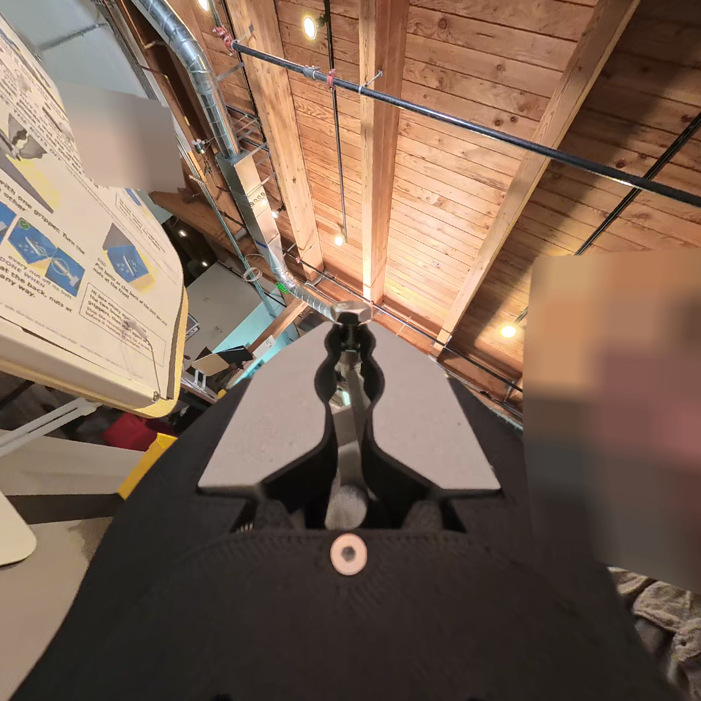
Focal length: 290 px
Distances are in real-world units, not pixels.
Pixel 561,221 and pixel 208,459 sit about 9.9 feet from each other.
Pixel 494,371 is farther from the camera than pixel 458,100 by 6.8 feet.
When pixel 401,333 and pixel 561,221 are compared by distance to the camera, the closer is pixel 561,221.
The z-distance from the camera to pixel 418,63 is 7.0 feet.
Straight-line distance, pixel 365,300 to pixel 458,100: 8.8 feet.
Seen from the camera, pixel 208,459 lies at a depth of 0.2 feet.
